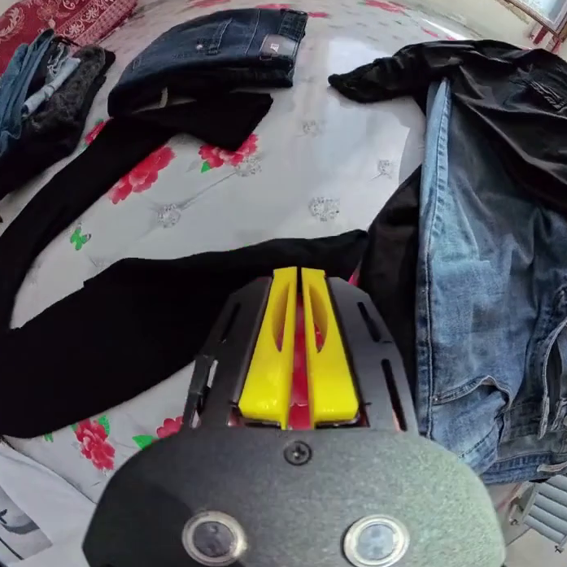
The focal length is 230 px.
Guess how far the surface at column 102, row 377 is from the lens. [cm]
22.0
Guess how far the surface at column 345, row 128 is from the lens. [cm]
28.6
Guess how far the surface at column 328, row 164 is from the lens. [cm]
27.3
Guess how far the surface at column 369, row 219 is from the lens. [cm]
25.5
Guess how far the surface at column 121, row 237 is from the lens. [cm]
26.4
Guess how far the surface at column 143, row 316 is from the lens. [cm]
23.9
